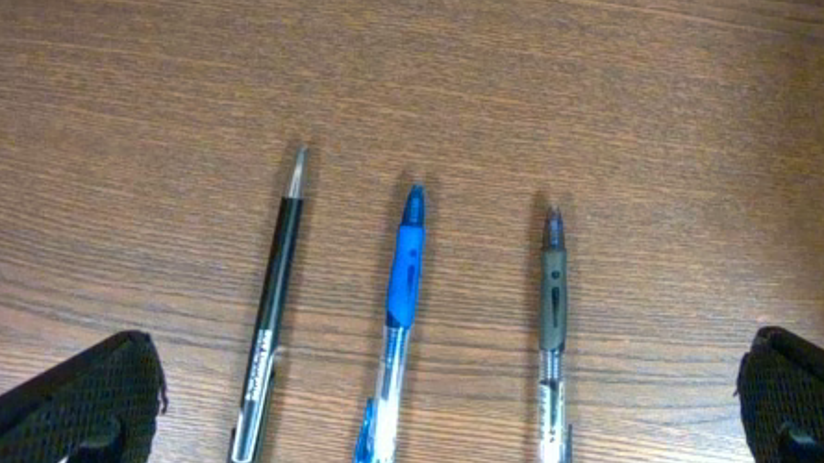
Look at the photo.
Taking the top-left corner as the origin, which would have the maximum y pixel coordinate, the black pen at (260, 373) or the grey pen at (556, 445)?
The grey pen

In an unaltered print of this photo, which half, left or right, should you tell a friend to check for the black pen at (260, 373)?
Left

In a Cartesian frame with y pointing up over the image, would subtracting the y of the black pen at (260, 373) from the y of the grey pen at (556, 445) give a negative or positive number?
Negative

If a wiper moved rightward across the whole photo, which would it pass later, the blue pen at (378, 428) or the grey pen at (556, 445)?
The grey pen

